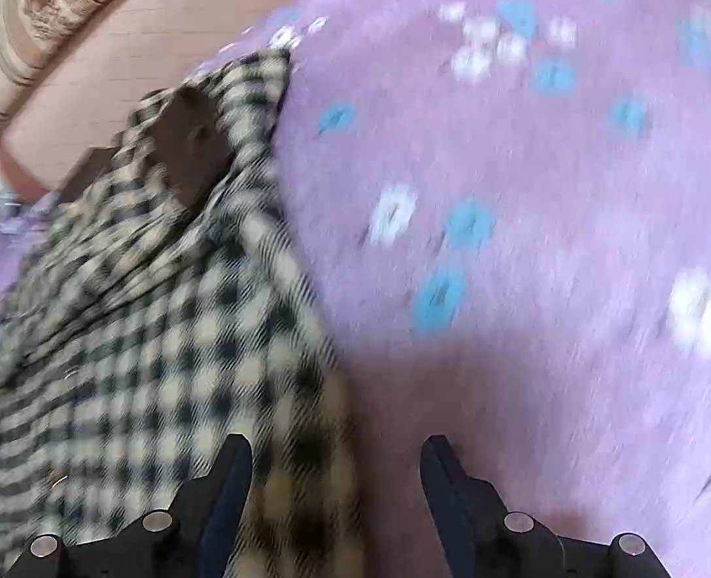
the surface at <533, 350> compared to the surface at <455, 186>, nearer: The surface at <533, 350>
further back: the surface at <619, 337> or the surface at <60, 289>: The surface at <60, 289>
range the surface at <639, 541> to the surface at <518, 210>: 12.2 centimetres
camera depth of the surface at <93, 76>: 41.5 centimetres
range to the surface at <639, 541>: 5.8 centimetres
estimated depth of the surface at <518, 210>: 14.7 centimetres
